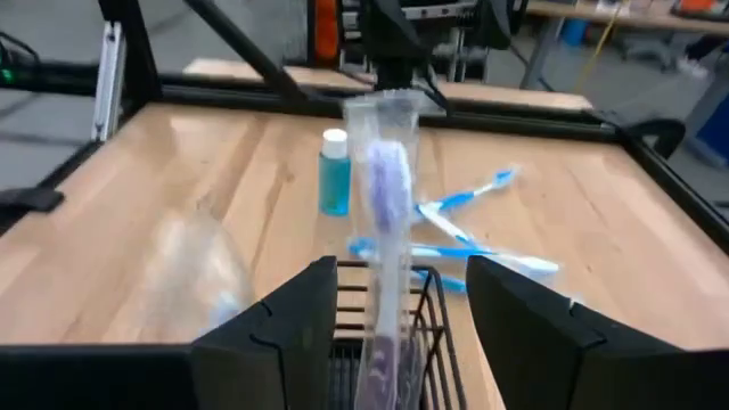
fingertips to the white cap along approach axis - 0.24 meters
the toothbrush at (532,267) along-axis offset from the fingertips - 0.19 meters
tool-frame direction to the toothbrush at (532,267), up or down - down
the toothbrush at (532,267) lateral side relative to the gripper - right
